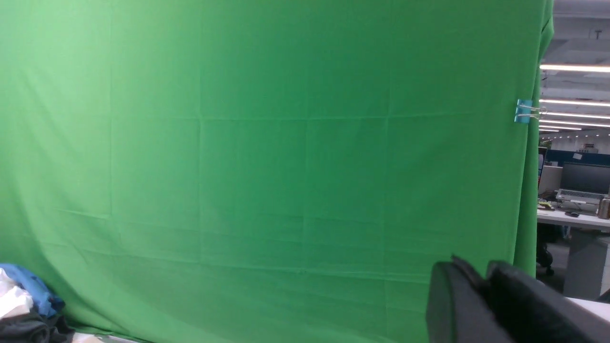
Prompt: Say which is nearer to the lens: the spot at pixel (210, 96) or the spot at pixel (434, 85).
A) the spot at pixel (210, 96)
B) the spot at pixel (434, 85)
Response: B) the spot at pixel (434, 85)

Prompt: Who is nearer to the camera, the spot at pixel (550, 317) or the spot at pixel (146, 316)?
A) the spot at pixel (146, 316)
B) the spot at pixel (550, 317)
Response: B) the spot at pixel (550, 317)

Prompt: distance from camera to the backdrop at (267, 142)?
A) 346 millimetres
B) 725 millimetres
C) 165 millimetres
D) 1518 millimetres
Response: B) 725 millimetres

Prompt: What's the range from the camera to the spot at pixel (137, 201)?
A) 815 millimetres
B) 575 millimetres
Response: A) 815 millimetres

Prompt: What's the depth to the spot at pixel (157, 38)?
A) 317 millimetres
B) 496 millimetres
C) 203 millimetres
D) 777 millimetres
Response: D) 777 millimetres

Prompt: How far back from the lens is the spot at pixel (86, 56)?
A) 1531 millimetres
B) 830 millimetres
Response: B) 830 millimetres

